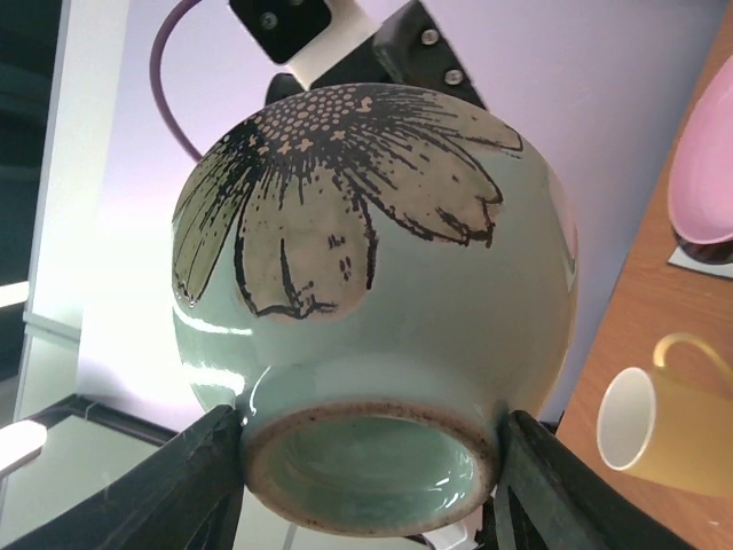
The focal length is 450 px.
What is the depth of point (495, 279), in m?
0.087
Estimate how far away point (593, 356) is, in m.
0.671
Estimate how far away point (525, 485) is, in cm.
7.6
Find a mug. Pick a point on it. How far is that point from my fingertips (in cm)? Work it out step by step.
Where the fingertips would meet: pixel (373, 425), depth ~ 9.6 cm
Mug: pixel (662, 430), depth ~ 30.9 cm
Ahead = object depth - fingertip depth = 30.9 - 9.6 = 21.3 cm
Right of the fingertips ~ 20.5 cm
Down from the fingertips ~ 7.7 cm
Distance = sqrt(ahead**2 + right**2 + down**2) = sqrt(21.3**2 + 20.5**2 + 7.7**2) = 30.5 cm
